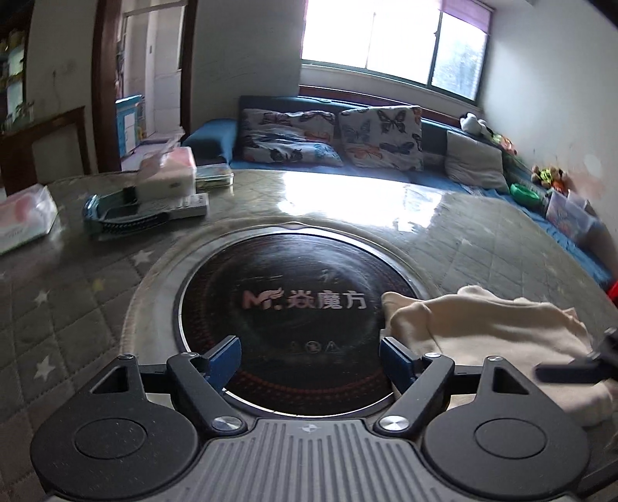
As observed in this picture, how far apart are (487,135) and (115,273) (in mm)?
2657

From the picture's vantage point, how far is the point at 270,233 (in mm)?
343

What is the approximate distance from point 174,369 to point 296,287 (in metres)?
0.19

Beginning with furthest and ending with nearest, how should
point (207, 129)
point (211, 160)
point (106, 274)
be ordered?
point (207, 129) > point (211, 160) > point (106, 274)

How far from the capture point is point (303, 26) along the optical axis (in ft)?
4.62

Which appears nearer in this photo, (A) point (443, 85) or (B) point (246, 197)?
(B) point (246, 197)

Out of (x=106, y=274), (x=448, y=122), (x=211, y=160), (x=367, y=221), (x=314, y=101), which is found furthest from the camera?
(x=448, y=122)

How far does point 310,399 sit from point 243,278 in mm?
137

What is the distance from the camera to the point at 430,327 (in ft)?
0.75

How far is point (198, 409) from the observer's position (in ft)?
0.22

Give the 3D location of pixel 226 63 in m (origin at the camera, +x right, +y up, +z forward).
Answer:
(-0.564, 1.411, 1.500)

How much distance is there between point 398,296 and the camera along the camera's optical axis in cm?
26.5

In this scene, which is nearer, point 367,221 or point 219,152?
point 367,221

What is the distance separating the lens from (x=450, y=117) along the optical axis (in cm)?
221.7

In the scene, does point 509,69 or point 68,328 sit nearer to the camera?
point 68,328

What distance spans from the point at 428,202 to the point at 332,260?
0.964 feet

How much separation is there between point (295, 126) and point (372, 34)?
1.53 m

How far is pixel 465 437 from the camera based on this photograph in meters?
0.05

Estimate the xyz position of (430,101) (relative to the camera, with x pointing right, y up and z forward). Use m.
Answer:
(1.200, 1.707, 2.305)

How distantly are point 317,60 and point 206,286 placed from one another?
8.933ft

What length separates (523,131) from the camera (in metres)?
1.84

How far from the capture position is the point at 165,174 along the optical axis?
0.34m

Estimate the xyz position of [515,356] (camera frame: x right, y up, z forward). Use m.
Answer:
(0.187, -0.077, 0.203)
